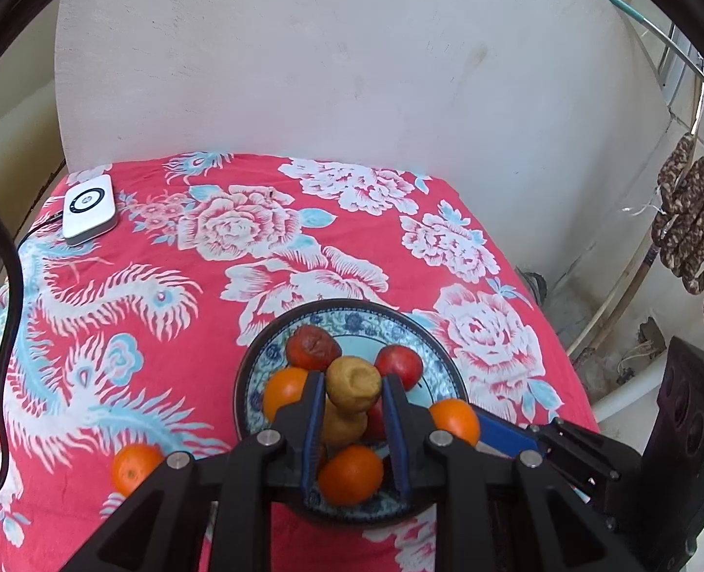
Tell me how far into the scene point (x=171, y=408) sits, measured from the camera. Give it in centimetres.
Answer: about 14.0 centimetres
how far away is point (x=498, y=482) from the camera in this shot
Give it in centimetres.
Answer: about 6.1 centimetres
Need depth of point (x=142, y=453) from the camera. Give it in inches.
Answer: about 3.9 inches
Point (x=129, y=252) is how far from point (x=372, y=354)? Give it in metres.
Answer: about 0.212 metres
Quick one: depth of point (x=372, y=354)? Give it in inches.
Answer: about 7.9 inches
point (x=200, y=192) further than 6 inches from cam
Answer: yes
